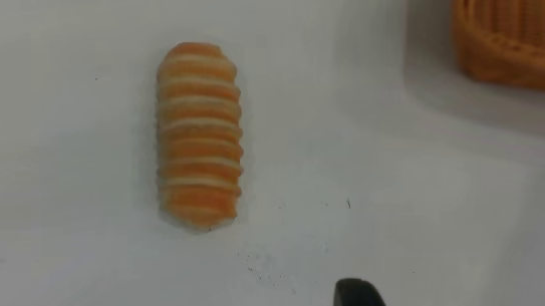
Input: How long is the loaf, as best you can tell?
Output: 13.7 cm
Input: How wide must the gripper open to fit around the loaf?
Output: 5.9 cm
Input: the loaf vs the basket, which is further away
Output: the basket
